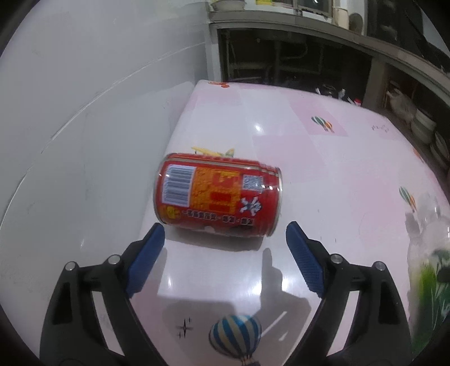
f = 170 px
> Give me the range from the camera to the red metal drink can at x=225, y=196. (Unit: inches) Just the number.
4.5
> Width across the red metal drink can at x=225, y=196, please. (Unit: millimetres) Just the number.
55
